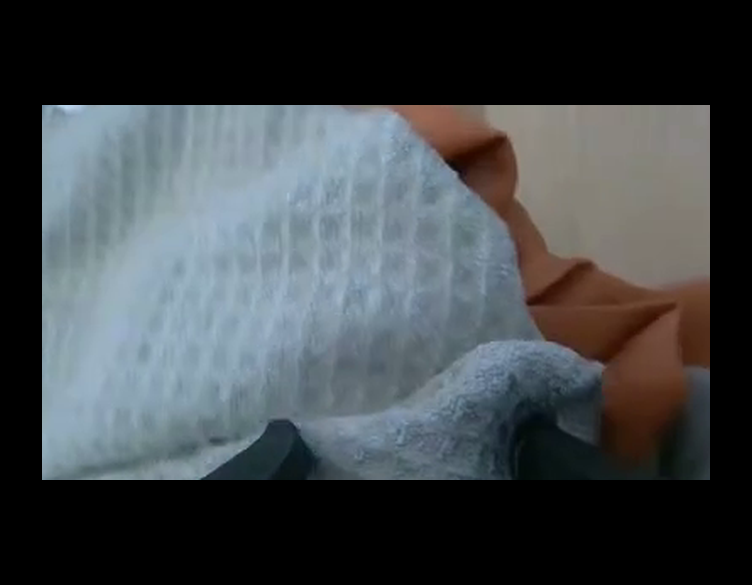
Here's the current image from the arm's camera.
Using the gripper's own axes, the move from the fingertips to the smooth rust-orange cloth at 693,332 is 9.6 cm right, 0.3 cm up and 6.8 cm forward.
